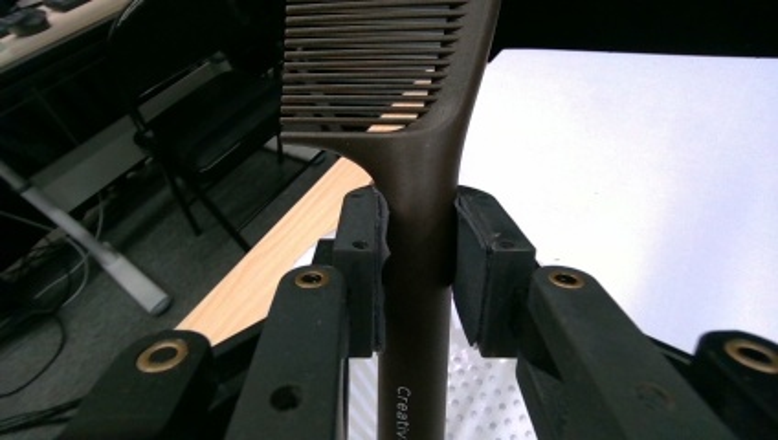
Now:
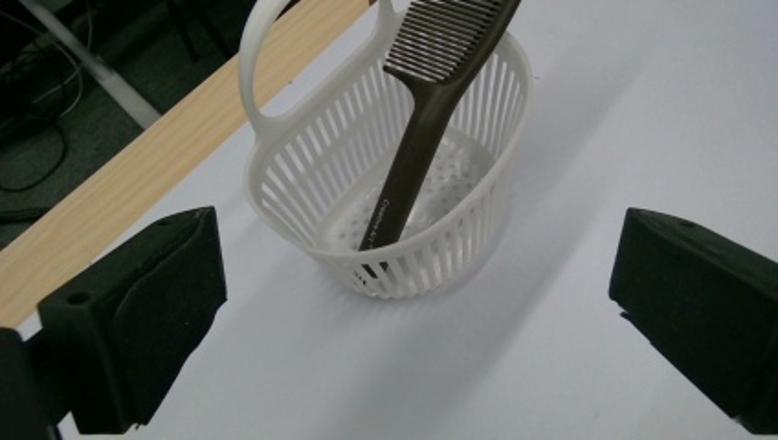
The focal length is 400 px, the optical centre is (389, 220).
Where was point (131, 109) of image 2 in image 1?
[133, 289]
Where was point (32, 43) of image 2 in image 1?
[43, 238]
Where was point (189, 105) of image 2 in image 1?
[196, 321]
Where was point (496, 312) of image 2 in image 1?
out of view
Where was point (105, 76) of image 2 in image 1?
[110, 260]
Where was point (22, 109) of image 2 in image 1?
[25, 305]
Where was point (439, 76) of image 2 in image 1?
moved
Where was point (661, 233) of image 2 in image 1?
on the gripper
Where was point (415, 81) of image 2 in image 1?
moved
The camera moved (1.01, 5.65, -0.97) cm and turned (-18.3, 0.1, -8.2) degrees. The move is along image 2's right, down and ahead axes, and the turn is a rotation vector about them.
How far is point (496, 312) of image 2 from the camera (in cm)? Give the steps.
In image 1: out of view, so can't triangulate
Depth ≈ 21.9 cm
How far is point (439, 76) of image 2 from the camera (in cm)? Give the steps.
In image 1: it moved, so can't triangulate
Depth ≈ 19.0 cm
